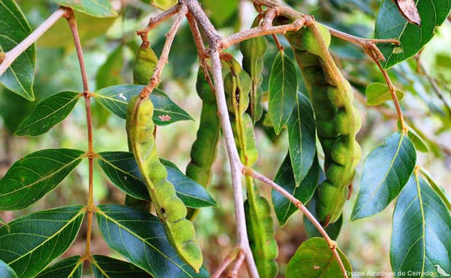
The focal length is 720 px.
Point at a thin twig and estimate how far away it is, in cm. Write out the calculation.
Pixel: (89, 127)
Opposite edges: (70, 9), (89, 257)
Apparent size = √((89 - 70)² + (257 - 9)²) = 249 px
True size ≈ 16.3 cm
Depth = focal length · true size / apparent size = 720 · 16.3 / 249 = 47.1 cm
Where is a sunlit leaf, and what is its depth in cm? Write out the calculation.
Pixel: (156, 97)
Opposite edges: (95, 92), (191, 118)
Apparent size = √((191 - 95)² + (118 - 92)²) = 99 px
True size ≈ 6.3 cm
Depth = focal length · true size / apparent size = 720 · 6.3 / 99 = 45.8 cm
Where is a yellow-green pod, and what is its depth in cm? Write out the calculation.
Pixel: (160, 182)
Opposite edges: (129, 101), (196, 271)
Apparent size = √((196 - 129)² + (271 - 101)²) = 183 px
True size ≈ 10.1 cm
Depth = focal length · true size / apparent size = 720 · 10.1 / 183 = 39.7 cm
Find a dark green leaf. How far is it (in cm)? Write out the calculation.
Pixel: (137, 185)
Opposite edges: (98, 162), (217, 204)
Apparent size = √((217 - 98)² + (204 - 162)²) = 126 px
True size ≈ 7.7 cm
Depth = focal length · true size / apparent size = 720 · 7.7 / 126 = 44.0 cm
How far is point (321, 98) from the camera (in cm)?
47.6
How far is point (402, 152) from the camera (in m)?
0.478
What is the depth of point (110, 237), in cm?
42.3
